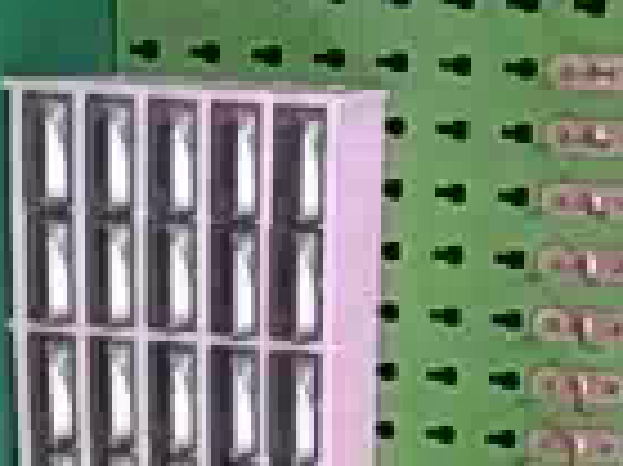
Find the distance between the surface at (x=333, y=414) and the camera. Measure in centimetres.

66.8 centimetres.

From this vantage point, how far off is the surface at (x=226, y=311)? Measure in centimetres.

66.3 centimetres.

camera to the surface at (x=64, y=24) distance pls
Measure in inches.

29.0 inches.

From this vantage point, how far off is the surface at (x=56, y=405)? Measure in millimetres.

696 millimetres.

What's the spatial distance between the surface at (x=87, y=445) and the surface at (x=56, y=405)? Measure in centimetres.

3.4 centimetres.

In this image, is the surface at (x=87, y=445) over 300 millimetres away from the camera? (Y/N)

Y.

